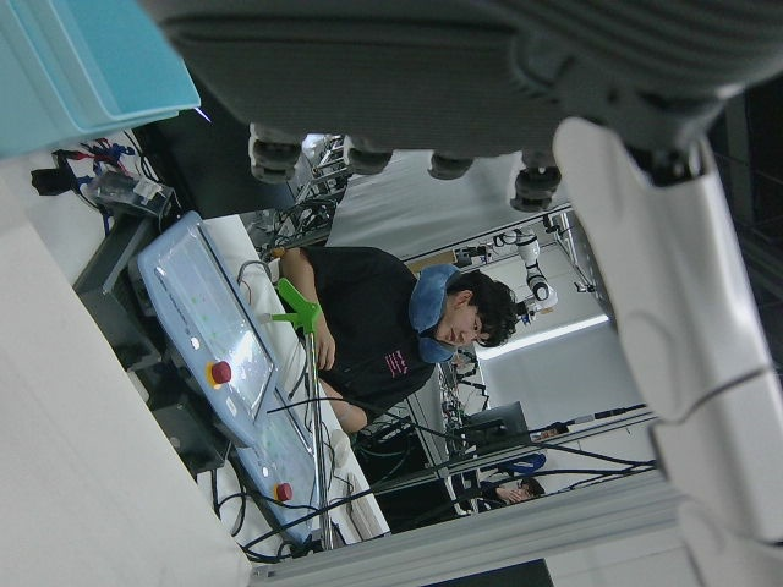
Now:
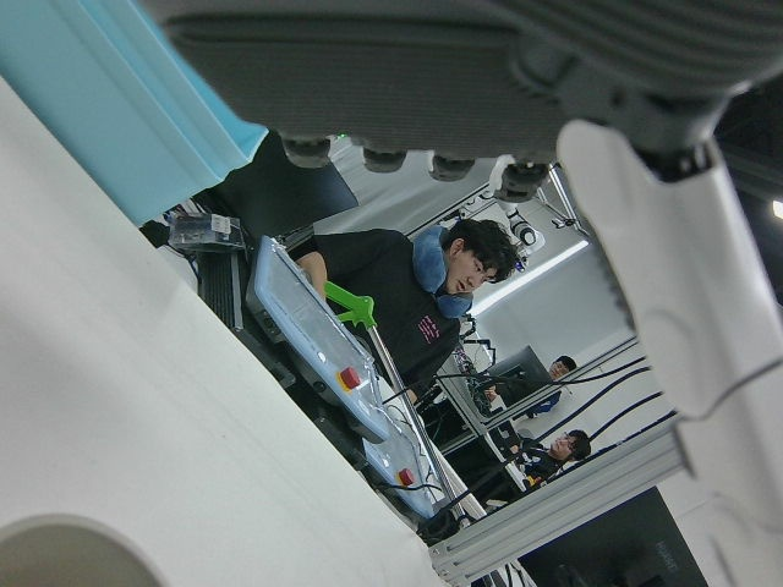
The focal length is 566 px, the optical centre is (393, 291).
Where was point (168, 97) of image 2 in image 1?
[39, 36]
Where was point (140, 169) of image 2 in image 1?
[3, 102]
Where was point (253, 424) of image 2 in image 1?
[44, 385]
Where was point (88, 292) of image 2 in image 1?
out of view
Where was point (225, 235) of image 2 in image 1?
[145, 199]
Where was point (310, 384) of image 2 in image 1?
[176, 368]
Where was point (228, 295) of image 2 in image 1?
[116, 257]
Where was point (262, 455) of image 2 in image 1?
[36, 417]
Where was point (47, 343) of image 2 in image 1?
out of view
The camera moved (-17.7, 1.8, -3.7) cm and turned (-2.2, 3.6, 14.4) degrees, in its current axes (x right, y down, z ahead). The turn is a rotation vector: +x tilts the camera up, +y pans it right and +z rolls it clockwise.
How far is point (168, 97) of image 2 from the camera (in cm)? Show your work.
Same point in image 1: (39, 36)
Lens distortion: small
With the camera's turn undone = (39, 36) rotated by (2.2, -3.6, -14.4) degrees = (-78, 104)
Disparity in x = -78 − 168 = -246 px
Pixels from centre = -78 − 393 = -471 px
Depth = (focal length × move right − pixels from centre × move ahead) ÷ disparity = (566 × (-17.7) − (-471) × (-3.7)) ÷ (-246) = (-10018.2 − 1742.7) ÷ (-246) = -11760.9 ÷ (-246) = 47.8 cm
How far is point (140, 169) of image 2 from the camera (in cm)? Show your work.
Same point in image 1: (3, 102)
Lens distortion: small
With the camera's turn undone = (3, 102) rotated by (2.2, -3.6, -14.4) degrees = (-97, 182)
Disparity in x = -97 − 140 = -237 px
Pixels from centre = -97 − 393 = -490 px
Depth = (focal length × move right − pixels from centre × move ahead) ÷ disparity = (566 × (-17.7) − (-490) × (-3.7)) ÷ (-237) = (-10018.2 − 1813) ÷ (-237) = -11831.2 ÷ (-237) = 49.9 cm
